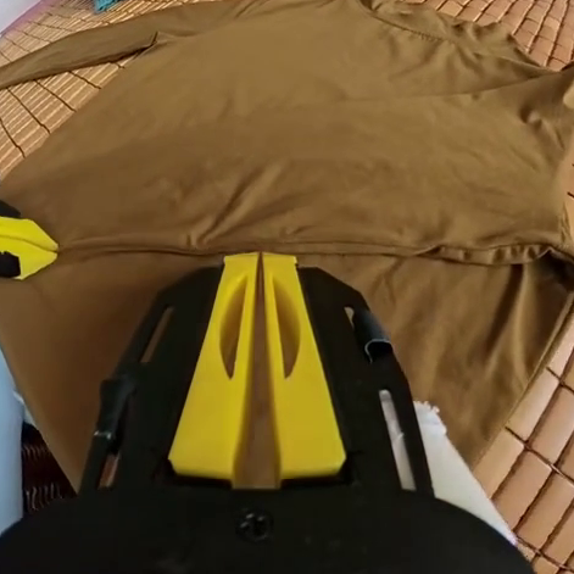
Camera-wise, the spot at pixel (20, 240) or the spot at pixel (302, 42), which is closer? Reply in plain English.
The spot at pixel (20, 240) is closest.

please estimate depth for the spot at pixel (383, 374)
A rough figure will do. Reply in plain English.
Maybe 78 mm.

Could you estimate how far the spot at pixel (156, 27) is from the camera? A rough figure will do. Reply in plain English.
The spot at pixel (156, 27) sits about 338 mm away.

